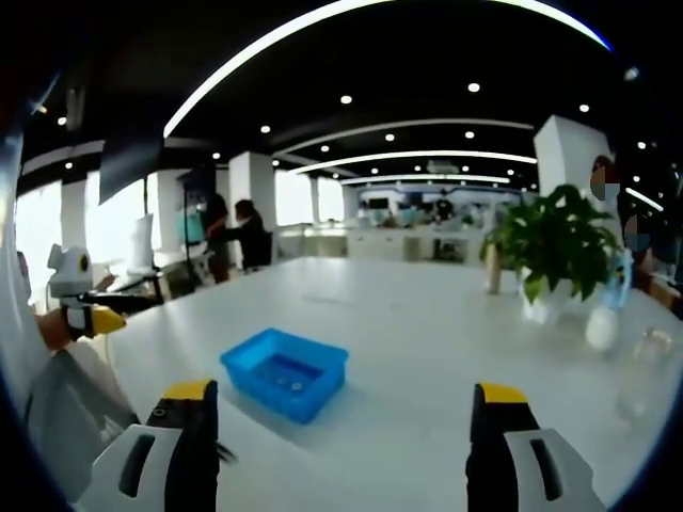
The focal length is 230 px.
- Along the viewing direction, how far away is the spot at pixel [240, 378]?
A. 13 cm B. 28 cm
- B. 28 cm
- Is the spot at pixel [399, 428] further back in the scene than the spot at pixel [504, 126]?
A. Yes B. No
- B. No
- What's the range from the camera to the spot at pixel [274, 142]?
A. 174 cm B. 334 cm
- B. 334 cm
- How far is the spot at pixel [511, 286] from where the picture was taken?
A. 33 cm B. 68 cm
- B. 68 cm
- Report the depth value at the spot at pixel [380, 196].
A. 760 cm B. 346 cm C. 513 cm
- C. 513 cm
